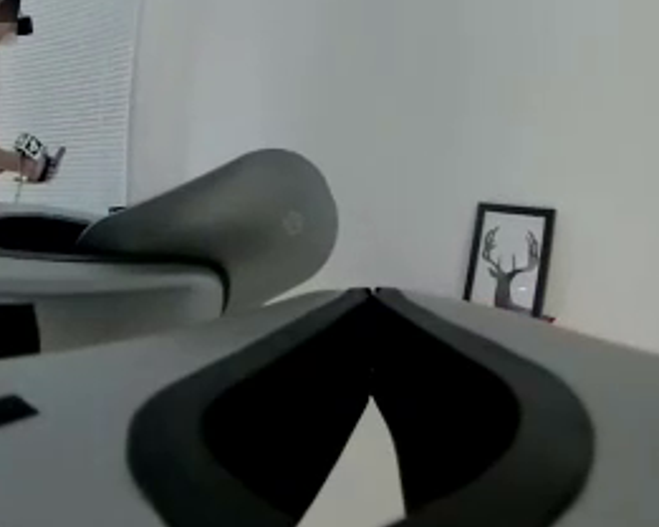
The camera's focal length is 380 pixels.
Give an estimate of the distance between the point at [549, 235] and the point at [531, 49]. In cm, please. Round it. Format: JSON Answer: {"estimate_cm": 33}
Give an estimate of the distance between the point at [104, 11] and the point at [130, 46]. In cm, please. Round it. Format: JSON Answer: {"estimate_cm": 24}
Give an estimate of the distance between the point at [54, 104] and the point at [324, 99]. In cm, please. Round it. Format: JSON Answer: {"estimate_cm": 161}
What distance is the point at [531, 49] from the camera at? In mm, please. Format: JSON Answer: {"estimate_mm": 522}
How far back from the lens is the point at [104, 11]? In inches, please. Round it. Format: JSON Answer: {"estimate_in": 63}
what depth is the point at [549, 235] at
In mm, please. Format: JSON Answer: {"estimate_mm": 581}
